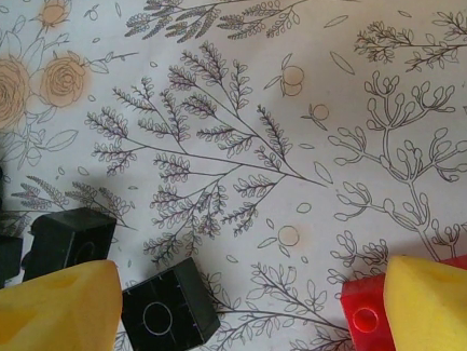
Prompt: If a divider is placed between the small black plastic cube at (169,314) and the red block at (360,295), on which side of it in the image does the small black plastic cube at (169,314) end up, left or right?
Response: left

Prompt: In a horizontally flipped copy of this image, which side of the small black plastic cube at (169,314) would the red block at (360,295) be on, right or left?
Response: left

